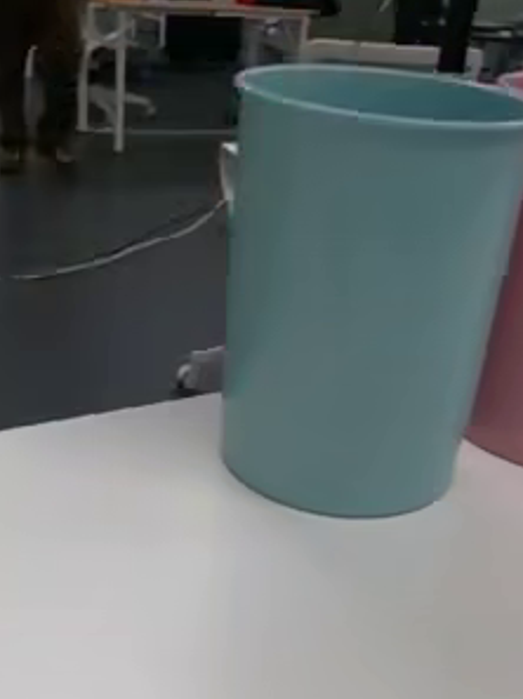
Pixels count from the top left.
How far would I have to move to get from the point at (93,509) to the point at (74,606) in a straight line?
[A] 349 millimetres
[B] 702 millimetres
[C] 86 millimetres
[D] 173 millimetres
[C] 86 millimetres
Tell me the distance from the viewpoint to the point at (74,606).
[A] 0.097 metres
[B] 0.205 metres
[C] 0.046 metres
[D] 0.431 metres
[D] 0.431 metres
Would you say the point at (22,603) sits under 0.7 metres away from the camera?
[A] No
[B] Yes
[B] Yes
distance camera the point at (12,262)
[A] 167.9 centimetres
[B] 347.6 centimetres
[B] 347.6 centimetres
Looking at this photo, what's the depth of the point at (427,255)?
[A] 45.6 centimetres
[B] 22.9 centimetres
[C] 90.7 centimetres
[A] 45.6 centimetres
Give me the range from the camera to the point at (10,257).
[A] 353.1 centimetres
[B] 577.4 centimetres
[A] 353.1 centimetres
